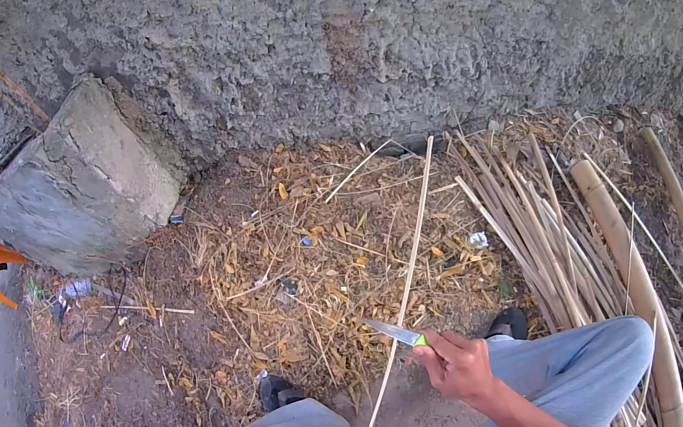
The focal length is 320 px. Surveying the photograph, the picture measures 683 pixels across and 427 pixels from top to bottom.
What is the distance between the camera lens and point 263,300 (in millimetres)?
861

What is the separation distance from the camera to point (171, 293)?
895 mm

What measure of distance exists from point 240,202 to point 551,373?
36.71 inches

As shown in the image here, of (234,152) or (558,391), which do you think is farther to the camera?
(234,152)

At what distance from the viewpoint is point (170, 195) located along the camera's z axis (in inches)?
38.83

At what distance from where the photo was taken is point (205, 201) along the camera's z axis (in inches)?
38.05

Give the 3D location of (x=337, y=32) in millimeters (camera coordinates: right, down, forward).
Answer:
(-19, -455, 720)

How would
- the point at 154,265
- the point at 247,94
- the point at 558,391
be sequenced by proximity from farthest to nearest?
1. the point at 154,265
2. the point at 247,94
3. the point at 558,391

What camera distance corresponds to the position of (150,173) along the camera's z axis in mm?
893

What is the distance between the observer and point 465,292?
0.80 m

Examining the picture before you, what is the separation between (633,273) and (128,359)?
1615 mm

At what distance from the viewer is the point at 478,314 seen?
77.7 centimetres

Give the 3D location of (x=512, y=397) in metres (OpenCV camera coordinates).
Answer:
(0.234, 0.252, 0.347)

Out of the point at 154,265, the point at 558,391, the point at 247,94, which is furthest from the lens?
the point at 154,265

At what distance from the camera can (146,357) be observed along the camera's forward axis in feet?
2.66

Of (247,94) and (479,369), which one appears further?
(247,94)

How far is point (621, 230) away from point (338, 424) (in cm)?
94.5

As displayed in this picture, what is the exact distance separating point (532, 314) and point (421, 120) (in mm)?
695

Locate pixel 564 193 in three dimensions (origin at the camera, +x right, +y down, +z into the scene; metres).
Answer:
(0.704, -0.080, 0.849)

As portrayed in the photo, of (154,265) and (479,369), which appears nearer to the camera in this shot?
(479,369)

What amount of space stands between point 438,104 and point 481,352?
806mm

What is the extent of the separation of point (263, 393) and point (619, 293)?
3.483 ft

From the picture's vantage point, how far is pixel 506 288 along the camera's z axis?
0.78 meters
